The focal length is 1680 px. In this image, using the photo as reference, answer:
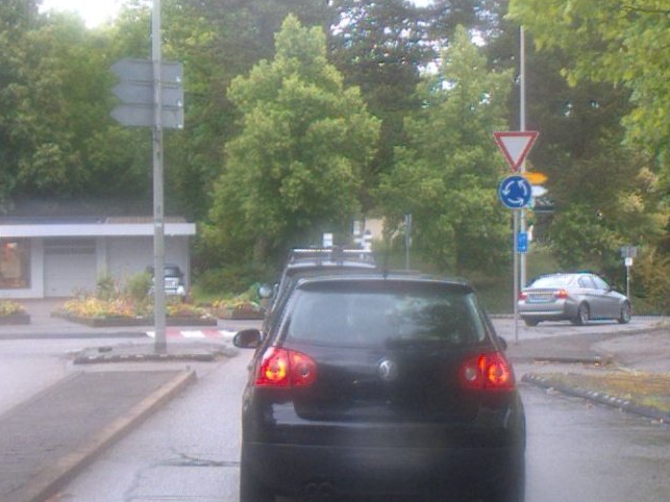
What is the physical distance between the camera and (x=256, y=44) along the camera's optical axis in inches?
2846

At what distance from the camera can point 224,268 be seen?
7520cm

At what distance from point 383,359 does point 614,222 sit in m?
65.7

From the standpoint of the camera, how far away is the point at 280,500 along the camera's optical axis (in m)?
9.77

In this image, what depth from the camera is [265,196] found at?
64887mm

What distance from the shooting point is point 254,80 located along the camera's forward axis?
66223mm

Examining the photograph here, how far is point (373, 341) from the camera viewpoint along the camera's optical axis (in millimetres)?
9651

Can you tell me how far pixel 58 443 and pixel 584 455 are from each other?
4309mm

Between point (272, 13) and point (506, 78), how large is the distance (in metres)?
10.4

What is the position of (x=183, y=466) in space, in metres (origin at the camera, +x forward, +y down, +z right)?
(12.79, 1.56, -1.15)

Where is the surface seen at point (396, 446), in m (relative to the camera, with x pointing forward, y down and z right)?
(9.49, 1.05, 0.34)

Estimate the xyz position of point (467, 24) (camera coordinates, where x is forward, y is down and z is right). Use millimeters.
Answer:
(75519, -9677, 5916)

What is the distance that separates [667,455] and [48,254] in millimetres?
61960

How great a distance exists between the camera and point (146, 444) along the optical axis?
14272 mm

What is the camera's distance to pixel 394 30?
79.5 meters

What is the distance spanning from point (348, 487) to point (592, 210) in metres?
64.5

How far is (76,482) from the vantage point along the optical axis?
38.5 feet
